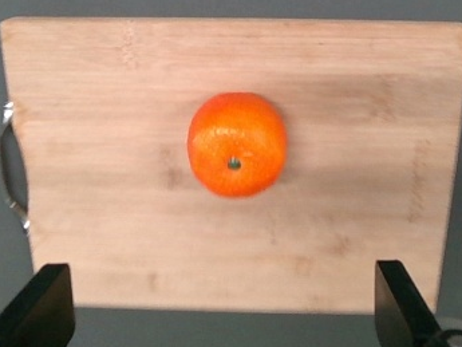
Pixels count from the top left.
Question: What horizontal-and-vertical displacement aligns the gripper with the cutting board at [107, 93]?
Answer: 0.100 m left and 0.048 m up in the gripper frame.

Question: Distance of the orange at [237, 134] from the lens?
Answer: Roughly 0.327 m from the viewpoint.

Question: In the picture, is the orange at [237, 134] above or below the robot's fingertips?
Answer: The orange at [237, 134] appears above the robot's fingertips in the picture.

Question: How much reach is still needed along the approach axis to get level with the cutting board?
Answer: That'd be 0.220 m.

